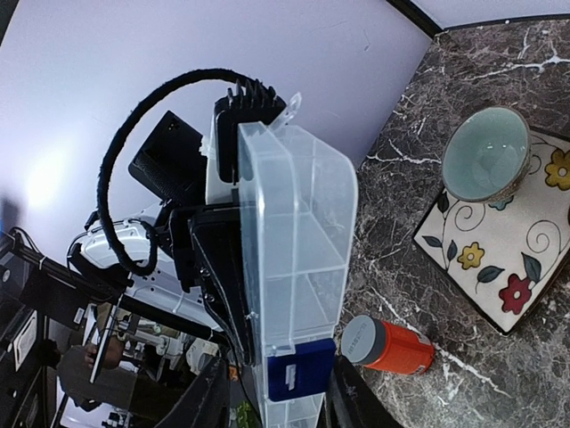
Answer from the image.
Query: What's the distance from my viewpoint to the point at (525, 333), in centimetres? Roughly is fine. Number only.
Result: 21
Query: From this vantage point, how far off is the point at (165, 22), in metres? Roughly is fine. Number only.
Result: 0.53
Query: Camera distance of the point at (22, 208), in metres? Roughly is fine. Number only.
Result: 0.62
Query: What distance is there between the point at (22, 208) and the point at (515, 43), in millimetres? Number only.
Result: 1121
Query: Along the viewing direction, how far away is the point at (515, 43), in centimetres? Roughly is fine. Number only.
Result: 33
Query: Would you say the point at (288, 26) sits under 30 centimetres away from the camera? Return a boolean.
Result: False
